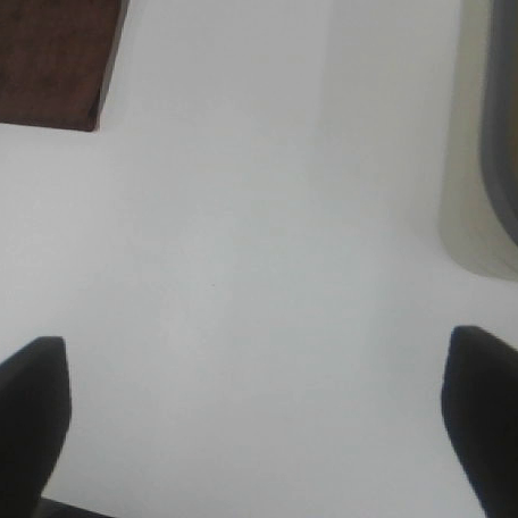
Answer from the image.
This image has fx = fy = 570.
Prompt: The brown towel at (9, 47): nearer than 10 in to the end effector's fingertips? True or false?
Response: False.

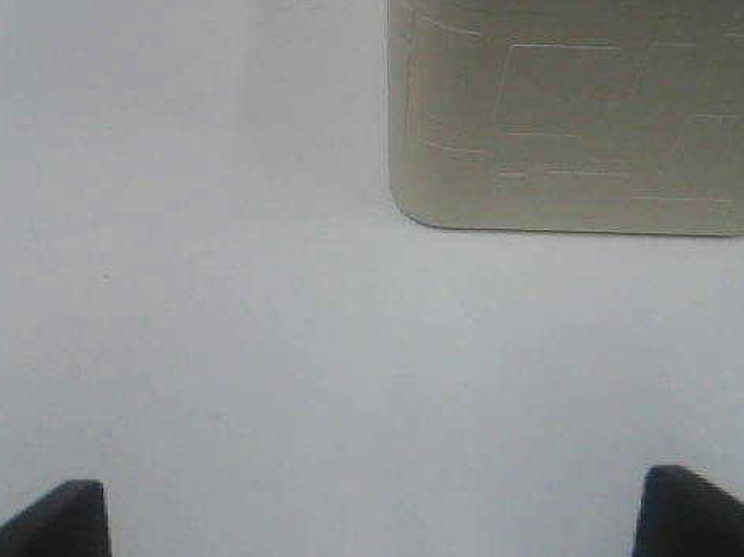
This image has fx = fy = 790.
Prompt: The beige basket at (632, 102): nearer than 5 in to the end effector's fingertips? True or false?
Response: False.

